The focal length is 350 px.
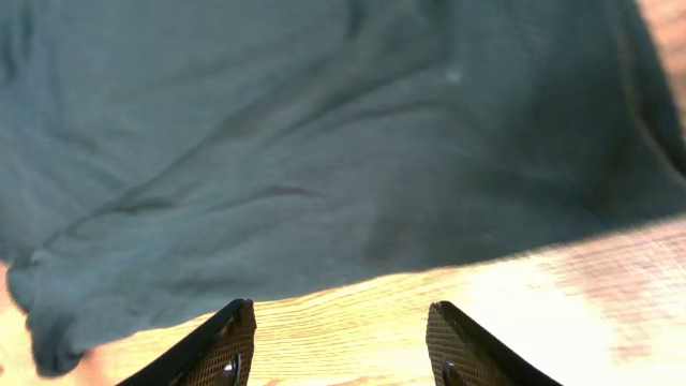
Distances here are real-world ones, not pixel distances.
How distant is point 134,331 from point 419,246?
32.9 centimetres

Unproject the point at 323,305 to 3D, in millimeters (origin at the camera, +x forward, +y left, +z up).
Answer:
(193, 9, -63)

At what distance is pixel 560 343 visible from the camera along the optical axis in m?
0.133

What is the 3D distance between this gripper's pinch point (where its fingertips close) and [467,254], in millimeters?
69

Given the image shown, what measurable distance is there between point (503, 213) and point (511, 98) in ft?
0.136

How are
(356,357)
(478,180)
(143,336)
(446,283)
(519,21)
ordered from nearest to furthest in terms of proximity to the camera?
1. (519,21)
2. (478,180)
3. (446,283)
4. (356,357)
5. (143,336)

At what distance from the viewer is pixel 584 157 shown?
0.109m

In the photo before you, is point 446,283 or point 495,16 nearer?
point 495,16

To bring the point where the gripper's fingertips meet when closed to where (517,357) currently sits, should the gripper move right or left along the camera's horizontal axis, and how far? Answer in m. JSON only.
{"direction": "right", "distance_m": 0.032}

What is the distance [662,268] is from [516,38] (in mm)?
86

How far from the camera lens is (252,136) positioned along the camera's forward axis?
6.92 inches

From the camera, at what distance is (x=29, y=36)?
25.2 centimetres

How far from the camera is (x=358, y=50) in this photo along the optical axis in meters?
0.133

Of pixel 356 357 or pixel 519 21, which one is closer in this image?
pixel 519 21

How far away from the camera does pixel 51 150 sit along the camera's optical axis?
298 millimetres

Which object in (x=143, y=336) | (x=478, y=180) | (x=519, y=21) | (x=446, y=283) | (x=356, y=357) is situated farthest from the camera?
(x=143, y=336)

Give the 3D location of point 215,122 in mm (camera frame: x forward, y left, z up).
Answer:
(186, 66, 37)

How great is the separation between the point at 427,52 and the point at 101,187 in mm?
274

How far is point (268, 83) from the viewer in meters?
0.160

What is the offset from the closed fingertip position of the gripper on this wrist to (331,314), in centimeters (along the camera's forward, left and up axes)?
(9.7, 0.4, -3.3)

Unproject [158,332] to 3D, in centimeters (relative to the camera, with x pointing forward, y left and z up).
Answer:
(31.7, 16.7, -13.0)

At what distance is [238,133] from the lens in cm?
18.0

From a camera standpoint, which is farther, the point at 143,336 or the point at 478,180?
the point at 143,336

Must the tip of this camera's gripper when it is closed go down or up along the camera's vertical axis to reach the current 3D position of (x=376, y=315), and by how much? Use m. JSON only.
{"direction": "down", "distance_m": 0.028}

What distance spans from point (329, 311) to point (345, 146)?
0.096 metres

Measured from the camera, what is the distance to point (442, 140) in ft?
0.424

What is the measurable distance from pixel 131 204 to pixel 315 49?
0.201 meters
